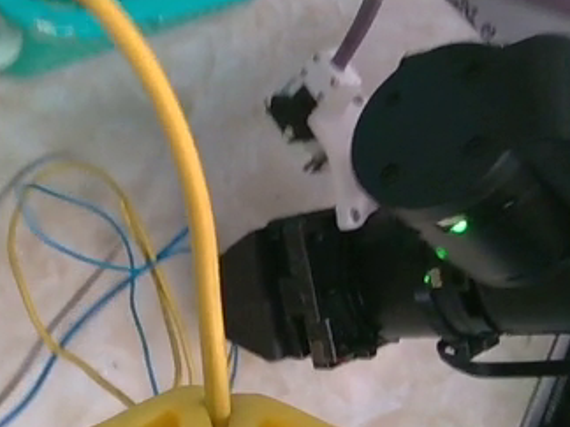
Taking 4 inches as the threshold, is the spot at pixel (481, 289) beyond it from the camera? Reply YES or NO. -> YES
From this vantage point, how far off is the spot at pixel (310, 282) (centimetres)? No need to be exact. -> roughly 29 centimetres
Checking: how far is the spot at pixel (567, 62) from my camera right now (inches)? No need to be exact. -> roughly 7 inches
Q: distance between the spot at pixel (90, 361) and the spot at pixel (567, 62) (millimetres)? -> roughly 243 millimetres
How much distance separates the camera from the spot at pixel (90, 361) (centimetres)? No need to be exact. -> roughly 33 centimetres
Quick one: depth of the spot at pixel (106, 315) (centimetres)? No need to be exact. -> roughly 34 centimetres
